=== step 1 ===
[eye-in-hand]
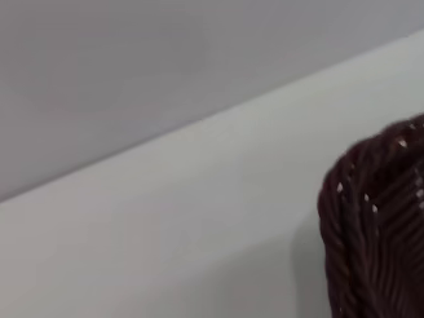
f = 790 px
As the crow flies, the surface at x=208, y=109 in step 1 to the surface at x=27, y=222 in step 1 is 5.1 inches.
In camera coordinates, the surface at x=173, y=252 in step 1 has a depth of 17.2 inches.
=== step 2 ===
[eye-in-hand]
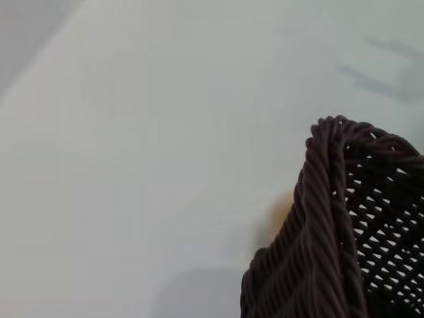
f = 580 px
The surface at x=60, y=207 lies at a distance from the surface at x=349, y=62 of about 13.7 inches.
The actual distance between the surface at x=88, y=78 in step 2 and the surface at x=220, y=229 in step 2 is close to 9.4 inches.
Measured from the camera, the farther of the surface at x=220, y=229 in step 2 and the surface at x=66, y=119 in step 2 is the surface at x=66, y=119 in step 2.
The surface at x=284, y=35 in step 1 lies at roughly 18.6 inches from the camera.
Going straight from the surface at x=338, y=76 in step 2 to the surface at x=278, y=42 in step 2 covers 3.4 inches.
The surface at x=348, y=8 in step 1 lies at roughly 18.9 inches from the camera.
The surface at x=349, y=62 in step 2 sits 25.1 inches from the camera.
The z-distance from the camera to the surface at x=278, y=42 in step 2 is 26.1 inches.
